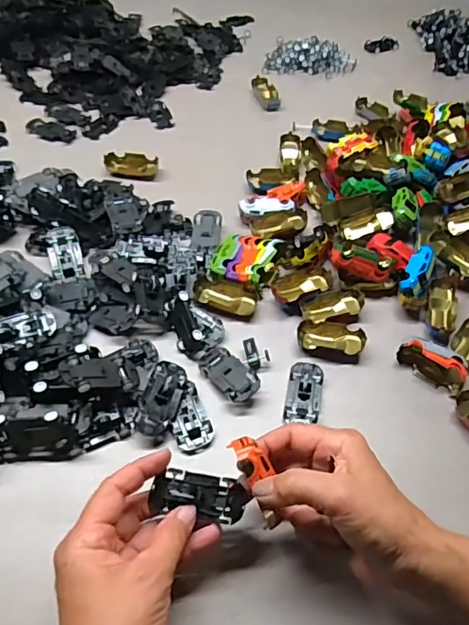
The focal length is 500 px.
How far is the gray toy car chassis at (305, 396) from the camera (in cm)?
44.6
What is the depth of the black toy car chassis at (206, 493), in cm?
34.5
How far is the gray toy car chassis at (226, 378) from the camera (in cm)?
44.6
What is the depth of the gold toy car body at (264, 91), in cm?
73.8
